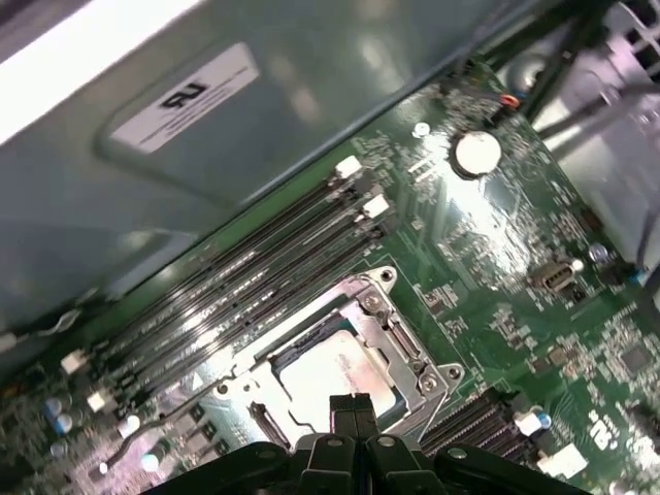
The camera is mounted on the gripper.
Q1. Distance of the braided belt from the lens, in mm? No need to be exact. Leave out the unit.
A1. not in view

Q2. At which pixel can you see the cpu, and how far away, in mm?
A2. [335, 373], 184 mm

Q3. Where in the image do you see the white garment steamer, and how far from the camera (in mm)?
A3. no white garment steamer visible

